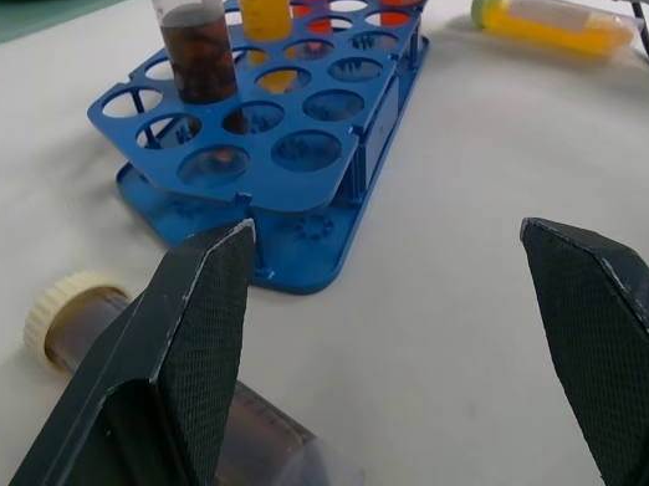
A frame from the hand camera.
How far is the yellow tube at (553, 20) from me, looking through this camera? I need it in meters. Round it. About 0.35m.
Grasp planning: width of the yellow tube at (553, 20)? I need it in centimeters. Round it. About 3cm.
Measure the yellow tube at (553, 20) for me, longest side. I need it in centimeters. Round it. About 11cm.
